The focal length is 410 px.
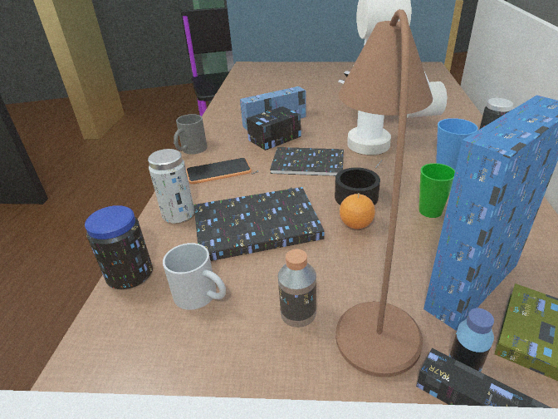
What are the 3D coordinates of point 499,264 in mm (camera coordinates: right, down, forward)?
(336, 84, 603)

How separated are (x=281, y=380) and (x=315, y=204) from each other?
0.414m

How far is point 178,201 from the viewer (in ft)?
2.675

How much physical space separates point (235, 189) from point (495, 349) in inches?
24.00

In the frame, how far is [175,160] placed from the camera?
77.7cm

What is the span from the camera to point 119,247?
652mm

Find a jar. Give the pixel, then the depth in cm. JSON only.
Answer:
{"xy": [171, 185], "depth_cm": 79.2}

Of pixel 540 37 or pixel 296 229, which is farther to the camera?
pixel 540 37

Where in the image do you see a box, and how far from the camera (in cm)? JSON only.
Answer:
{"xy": [495, 204], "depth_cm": 46.0}

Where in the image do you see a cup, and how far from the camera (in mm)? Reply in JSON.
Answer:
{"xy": [434, 189], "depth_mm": 771}

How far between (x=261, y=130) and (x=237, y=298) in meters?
0.522

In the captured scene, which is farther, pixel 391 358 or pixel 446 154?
pixel 446 154

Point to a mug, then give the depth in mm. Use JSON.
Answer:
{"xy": [190, 134], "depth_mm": 1060}

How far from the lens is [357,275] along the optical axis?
70.0 centimetres

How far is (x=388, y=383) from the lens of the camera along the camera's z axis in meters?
0.536

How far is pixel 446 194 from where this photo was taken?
2.566 feet

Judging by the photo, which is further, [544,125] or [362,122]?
[362,122]

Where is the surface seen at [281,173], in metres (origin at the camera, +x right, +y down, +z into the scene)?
(0.006, -0.087, 0.990)

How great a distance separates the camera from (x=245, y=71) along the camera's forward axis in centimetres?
165.4

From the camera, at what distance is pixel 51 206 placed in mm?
2390

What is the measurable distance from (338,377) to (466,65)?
1559 millimetres
